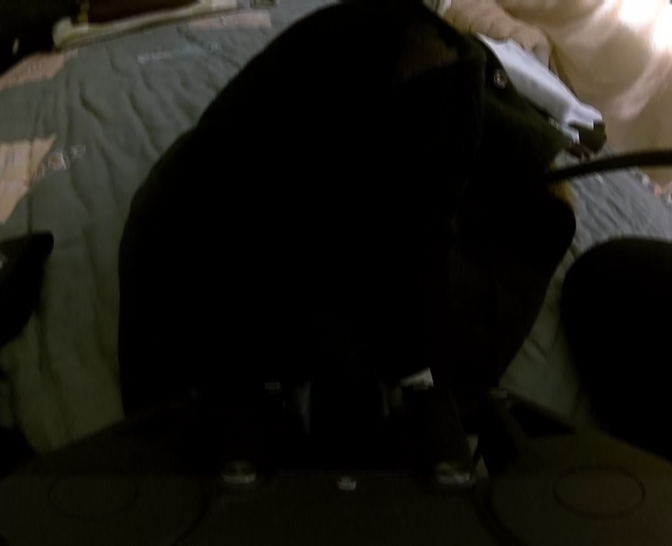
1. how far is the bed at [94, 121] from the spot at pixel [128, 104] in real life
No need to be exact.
60 millimeters
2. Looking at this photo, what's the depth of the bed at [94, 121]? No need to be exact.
383 millimeters
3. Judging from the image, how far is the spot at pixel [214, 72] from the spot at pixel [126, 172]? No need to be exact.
307 millimeters
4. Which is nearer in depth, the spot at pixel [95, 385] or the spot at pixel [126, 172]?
the spot at pixel [95, 385]
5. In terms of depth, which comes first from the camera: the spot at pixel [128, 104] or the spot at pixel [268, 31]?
the spot at pixel [128, 104]
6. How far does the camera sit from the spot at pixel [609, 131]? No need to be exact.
1096 millimeters
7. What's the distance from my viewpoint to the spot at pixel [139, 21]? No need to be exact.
689 millimeters
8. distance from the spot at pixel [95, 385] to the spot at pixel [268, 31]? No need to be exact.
858 millimeters
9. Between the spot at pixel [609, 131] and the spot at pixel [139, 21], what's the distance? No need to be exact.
1712 millimeters
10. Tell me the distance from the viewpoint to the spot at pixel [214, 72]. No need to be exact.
521 millimeters
